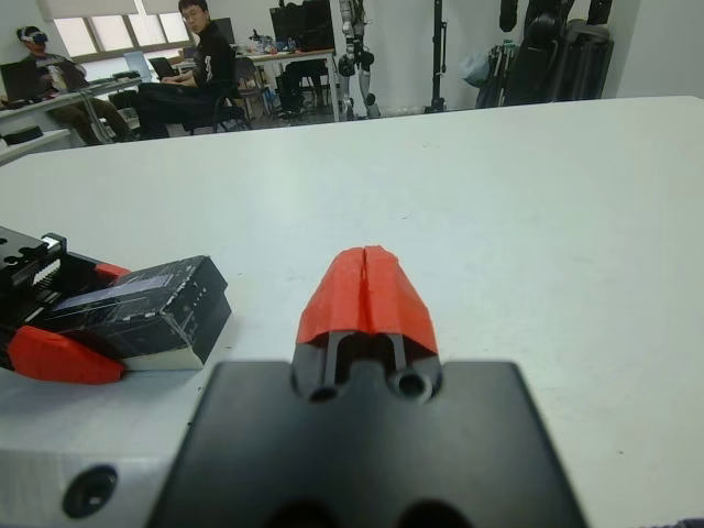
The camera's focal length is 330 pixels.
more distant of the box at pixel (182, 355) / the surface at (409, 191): surface at (409, 191)
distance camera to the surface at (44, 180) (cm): 51.0
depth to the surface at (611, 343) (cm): 17.2
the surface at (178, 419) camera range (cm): 16.0
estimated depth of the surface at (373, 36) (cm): 286.1
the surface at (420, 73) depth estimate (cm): 298.2
